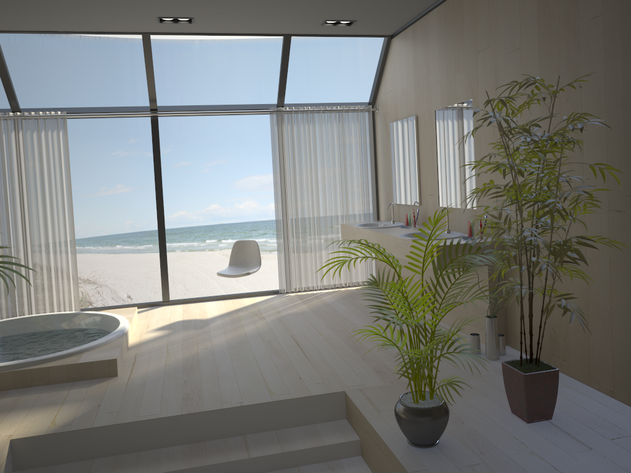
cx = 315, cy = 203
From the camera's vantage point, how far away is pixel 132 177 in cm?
1549

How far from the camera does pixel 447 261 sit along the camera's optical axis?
385 centimetres

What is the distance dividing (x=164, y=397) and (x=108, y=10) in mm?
3100

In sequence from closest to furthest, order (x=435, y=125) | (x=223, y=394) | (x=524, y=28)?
(x=223, y=394)
(x=524, y=28)
(x=435, y=125)

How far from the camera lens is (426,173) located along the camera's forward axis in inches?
202

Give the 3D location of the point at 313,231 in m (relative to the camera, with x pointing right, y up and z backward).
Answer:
(-0.02, -0.32, -6.19)

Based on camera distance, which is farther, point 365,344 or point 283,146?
point 283,146

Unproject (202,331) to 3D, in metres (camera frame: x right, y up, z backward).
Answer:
(-0.99, -1.12, -4.79)

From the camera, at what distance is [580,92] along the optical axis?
3100 mm

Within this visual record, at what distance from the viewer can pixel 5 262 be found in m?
2.30

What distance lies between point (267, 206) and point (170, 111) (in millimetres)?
10533

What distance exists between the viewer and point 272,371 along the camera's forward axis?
3.69 m

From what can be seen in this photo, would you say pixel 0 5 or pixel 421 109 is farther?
pixel 421 109

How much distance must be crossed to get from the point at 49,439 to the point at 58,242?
10.1 ft

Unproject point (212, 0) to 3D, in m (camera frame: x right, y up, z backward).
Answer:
(-0.82, 1.63, -4.37)

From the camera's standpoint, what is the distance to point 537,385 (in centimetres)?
272

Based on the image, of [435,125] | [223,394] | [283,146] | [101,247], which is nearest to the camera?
[223,394]

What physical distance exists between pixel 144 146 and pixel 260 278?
511 cm

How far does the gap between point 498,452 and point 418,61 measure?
3.65 metres

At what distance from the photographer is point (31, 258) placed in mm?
5547

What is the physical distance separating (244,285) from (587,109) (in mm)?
14124

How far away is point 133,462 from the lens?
2.90 meters

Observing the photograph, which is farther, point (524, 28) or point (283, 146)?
point (283, 146)
